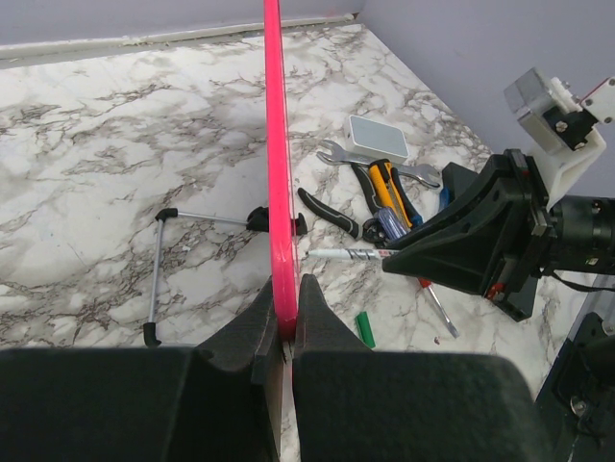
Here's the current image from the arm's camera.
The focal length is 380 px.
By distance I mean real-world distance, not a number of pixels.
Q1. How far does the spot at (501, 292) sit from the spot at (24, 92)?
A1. ~53.9 cm.

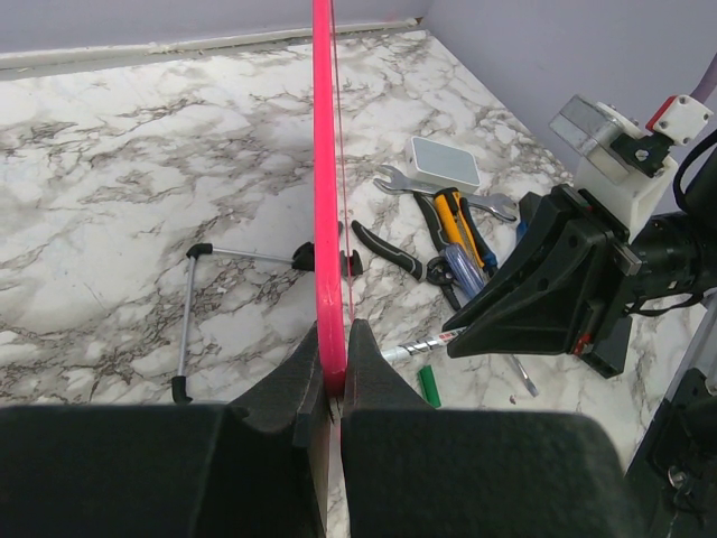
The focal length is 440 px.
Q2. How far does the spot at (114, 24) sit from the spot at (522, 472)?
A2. ~64.3 cm.

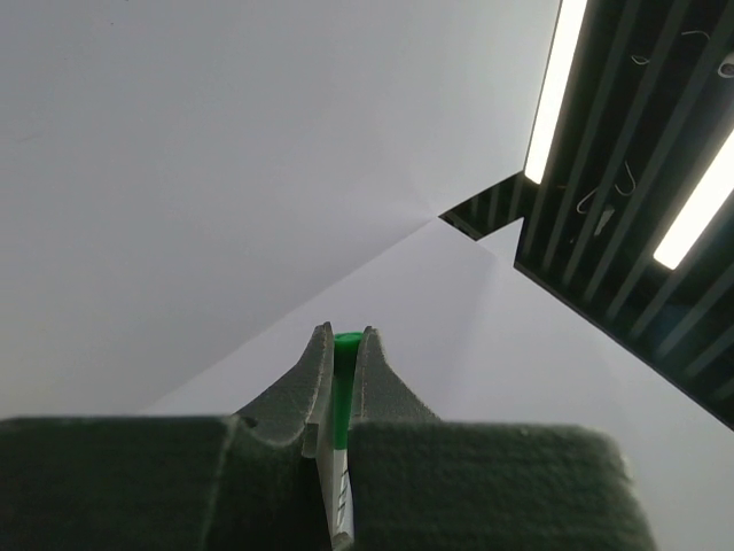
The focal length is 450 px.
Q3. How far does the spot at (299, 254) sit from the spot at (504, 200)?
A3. ~193.7 cm.

